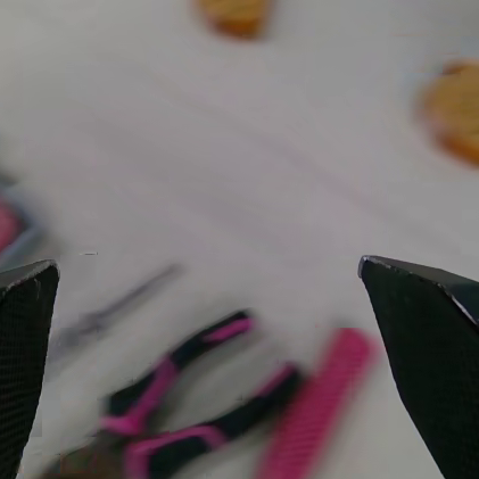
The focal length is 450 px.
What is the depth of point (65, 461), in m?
0.197
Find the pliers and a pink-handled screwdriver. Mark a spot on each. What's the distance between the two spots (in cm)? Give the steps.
Pliers: pixel (122, 453), depth ~ 20.0 cm
Pink-handled screwdriver: pixel (304, 427), depth ~ 20.8 cm
Offset in the image plane ~ 8.5 cm
Depth offset = 20.8 - 20.0 = 0.8 cm
Total distance = sqrt(offset in the image plane**2 + depth offset**2) = sqrt(8.5**2 + 0.8**2) = 8.5 cm
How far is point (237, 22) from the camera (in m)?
0.437
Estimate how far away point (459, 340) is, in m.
0.068
